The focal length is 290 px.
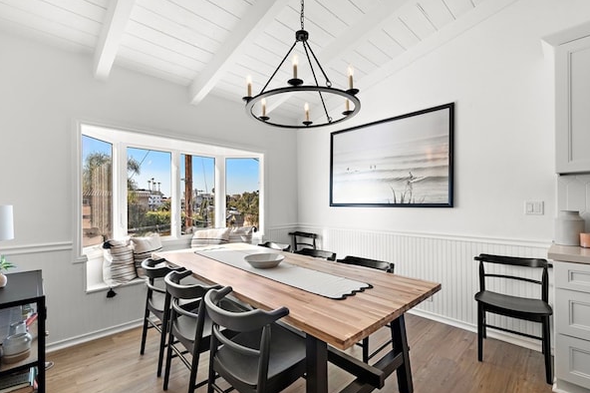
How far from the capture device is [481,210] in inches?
108

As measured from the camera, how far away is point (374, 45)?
10.2ft

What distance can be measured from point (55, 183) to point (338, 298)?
2.58 m

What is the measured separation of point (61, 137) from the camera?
99.5 inches

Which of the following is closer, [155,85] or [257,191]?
[155,85]

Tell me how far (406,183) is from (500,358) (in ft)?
5.89

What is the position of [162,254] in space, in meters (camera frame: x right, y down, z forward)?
(-1.24, 0.55, 2.70)

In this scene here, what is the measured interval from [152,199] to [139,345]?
1697mm

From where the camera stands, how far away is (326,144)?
4.19 meters

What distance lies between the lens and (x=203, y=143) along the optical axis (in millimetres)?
3444

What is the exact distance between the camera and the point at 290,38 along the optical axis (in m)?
2.82

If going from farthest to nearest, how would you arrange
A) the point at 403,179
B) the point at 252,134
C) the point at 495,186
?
the point at 252,134, the point at 403,179, the point at 495,186

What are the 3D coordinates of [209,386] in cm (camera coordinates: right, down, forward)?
(-45, 100, 150)

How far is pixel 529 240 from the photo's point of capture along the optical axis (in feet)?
8.10

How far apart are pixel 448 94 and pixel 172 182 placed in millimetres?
3361

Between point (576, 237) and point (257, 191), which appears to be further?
point (257, 191)

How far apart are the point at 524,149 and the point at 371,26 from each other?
1728 millimetres

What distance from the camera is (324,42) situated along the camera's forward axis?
295cm

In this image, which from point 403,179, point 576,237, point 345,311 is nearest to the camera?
point 345,311

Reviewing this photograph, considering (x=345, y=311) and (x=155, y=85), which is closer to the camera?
(x=345, y=311)

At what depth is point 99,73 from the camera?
261cm

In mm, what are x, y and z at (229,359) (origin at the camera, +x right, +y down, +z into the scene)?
(-335, 838, 1466)

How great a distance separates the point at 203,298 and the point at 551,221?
2745 millimetres
